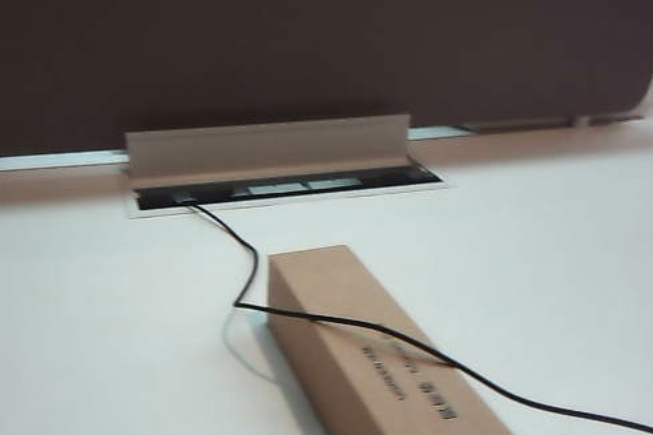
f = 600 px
Please work out how wide the raised lid at (269,157) is. Report lengths in millimetres. Use a full sentence. The width of the raised lid at (269,157) is 66 mm.
Give me a length estimate for the raised lid at (269,157). Report lengths in millimetres. Use a full sentence. At full length, the raised lid at (269,157) measures close to 371 mm.
I'd like the distance from the camera to the box at (408,423). Report lengths in millimetres. Use a full sentence. The box at (408,423) is at a depth of 319 mm.
